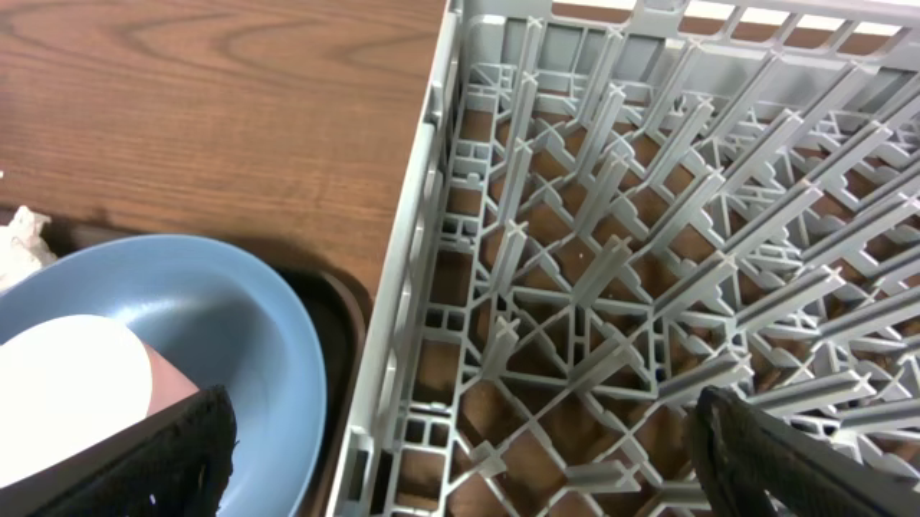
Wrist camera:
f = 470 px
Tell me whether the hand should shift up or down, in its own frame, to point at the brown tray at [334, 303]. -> down
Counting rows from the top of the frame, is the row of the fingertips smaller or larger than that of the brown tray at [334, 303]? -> larger
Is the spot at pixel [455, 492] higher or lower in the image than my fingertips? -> lower
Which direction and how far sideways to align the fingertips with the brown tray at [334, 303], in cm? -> left: 7.9cm
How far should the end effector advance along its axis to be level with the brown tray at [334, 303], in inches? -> about 7.4in
